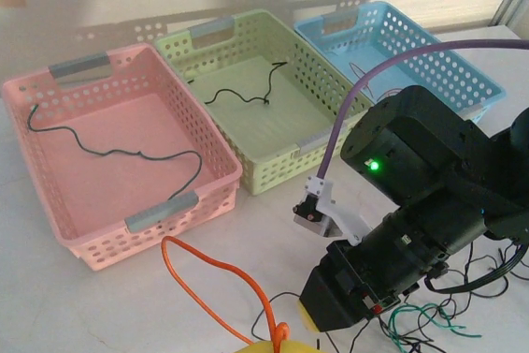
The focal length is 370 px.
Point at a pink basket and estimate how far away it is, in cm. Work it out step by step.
Location: (114, 246)
Opposite edges: (33, 184), (204, 108)
Size in the image = √((204 − 33)² + (184 − 108)²) = 187 px
Actual size ≈ 21.6 cm
Depth = focal length × actual size / size in the image = 370 × 21.6 / 187 = 42.7 cm
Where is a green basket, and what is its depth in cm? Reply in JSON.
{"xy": [272, 173], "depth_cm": 48.3}
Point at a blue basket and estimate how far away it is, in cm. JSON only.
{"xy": [469, 90], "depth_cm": 59.3}
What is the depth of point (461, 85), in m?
0.601
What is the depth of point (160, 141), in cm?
54.5
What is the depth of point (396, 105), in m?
0.235
